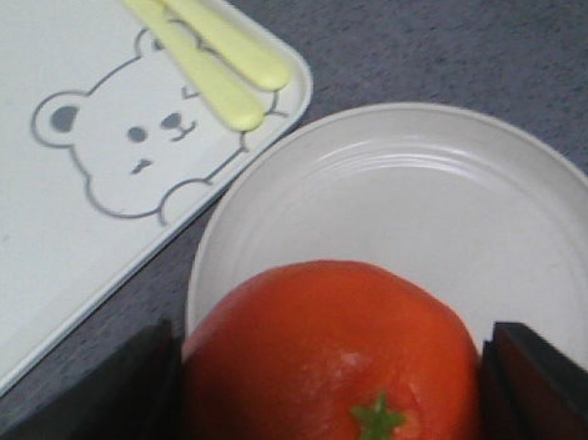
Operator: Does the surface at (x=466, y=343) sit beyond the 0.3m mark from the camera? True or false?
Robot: False.
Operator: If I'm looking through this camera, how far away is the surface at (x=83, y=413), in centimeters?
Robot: Roughly 8.3cm.
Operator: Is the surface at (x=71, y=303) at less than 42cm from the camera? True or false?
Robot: True.
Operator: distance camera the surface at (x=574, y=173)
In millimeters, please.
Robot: It's roughly 281mm from the lens.
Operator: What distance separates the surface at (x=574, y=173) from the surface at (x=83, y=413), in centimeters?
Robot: Estimated: 25.8cm.
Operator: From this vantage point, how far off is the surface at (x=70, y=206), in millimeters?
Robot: Roughly 302mm.
